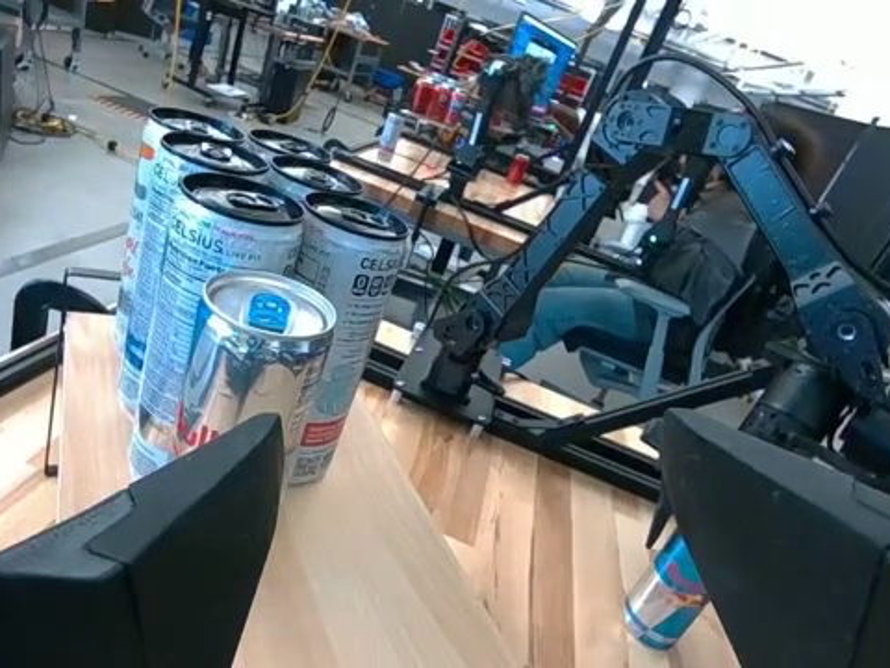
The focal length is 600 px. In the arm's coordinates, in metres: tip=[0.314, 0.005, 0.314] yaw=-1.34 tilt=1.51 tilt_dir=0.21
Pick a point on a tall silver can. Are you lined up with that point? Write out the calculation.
Tall silver can: pixel (171, 119)
Where the gripper would land, going straight down: below the image
Gap right in the image ≈ -0.155 m
Gap up in the image ≈ 0.266 m
Image right, in the arm's axes = (cos(yaw), sin(yaw)) = (cos(-1.34), sin(-1.34)) = (0.229, -0.973)
Image up, in the arm's axes = (-sin(yaw), cos(yaw)) = (0.973, 0.229)
Move = gap right × image right + gap up × image up = -0.155 × (0.229, -0.973) + 0.266 × (0.973, 0.229) = (0.223, 0.212) m
Goal = tip + move = (0.314, 0.005) + (0.223, 0.212) = (0.537, 0.217) m
Length of the move = √(0.223² + 0.212²) = 0.308 m
Lined up (within 0.02 m)? 0.308 ≥ 0.02, so no
